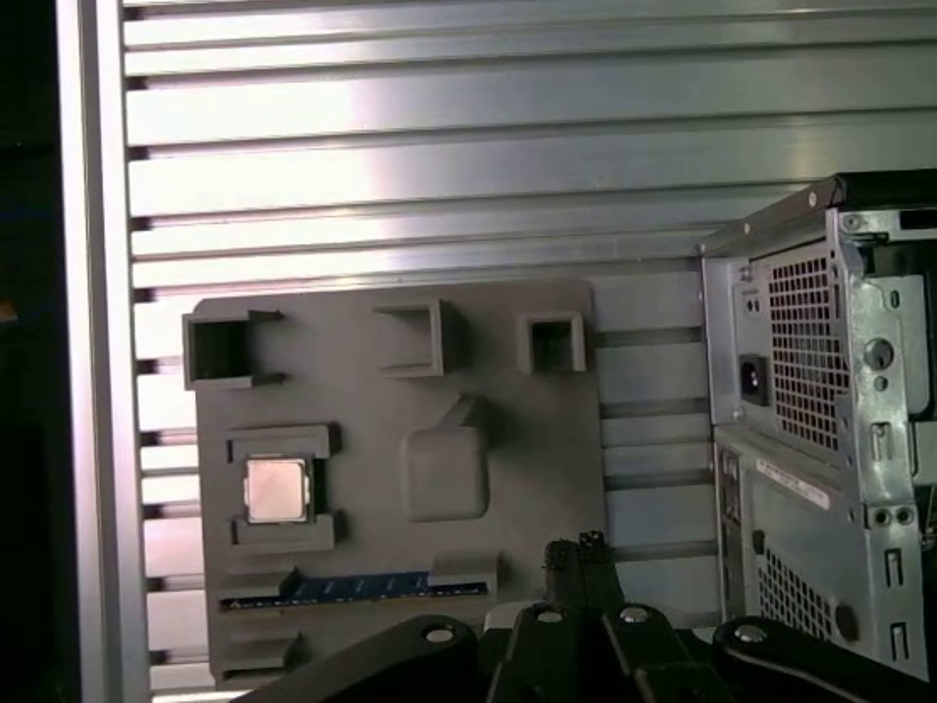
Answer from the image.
**Question:** What would you say the width of the cpu at (277, 489) is?
**Answer:** 1.4 in

**Question:** Range to the cpu at (277, 489)?
**Answer:** 13.7 in

